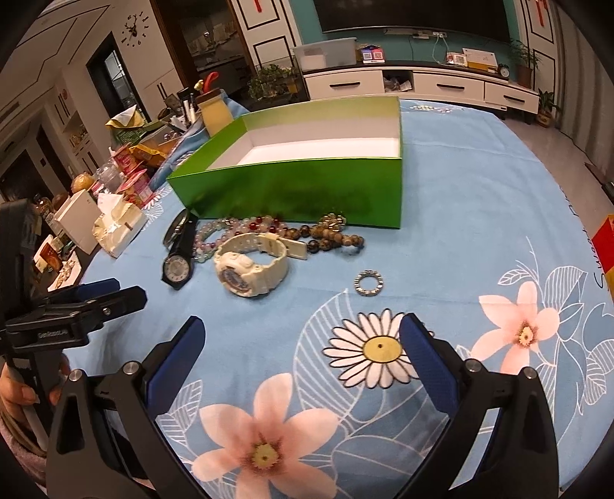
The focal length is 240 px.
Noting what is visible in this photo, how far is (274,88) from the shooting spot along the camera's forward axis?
1647 millimetres

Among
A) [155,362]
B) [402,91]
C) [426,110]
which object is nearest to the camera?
[155,362]

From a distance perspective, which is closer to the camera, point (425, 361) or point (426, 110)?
point (425, 361)

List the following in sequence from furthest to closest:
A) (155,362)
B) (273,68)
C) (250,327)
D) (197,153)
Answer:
(273,68)
(197,153)
(250,327)
(155,362)

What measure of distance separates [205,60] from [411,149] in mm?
4113

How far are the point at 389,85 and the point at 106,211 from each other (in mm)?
1903

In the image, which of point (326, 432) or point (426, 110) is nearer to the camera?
point (326, 432)

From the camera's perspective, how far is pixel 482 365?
6.0cm

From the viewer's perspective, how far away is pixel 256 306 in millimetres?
191

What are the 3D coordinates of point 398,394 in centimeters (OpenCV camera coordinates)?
(6.0, 9.1, 12.1)

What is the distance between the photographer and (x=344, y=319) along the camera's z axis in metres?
0.165

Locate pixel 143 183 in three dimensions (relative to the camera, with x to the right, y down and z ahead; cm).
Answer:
(-32.5, -13.5, 38.6)

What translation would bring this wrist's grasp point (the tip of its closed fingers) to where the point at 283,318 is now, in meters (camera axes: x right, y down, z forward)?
(-0.017, 0.017, 0.049)

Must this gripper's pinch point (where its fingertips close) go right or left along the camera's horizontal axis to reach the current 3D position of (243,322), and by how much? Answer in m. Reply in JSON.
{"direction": "left", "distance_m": 0.050}

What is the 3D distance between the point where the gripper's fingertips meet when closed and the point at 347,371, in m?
0.053

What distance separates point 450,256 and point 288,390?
0.541ft

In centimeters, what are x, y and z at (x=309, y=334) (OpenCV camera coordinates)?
(0.4, 6.1, 16.4)

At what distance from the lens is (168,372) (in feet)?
0.231

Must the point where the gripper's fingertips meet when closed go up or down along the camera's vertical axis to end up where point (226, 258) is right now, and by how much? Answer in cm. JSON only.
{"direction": "up", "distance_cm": 2.9}

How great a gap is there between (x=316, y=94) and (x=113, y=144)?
156.6 centimetres

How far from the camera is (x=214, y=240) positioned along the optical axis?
26.4cm

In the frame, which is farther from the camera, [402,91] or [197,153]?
[402,91]

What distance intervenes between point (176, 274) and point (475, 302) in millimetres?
276

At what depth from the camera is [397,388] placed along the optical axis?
0.123 m

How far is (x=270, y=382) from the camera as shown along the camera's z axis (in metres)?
0.146

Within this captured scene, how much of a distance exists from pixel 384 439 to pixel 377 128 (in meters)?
0.375

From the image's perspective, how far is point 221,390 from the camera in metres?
0.147
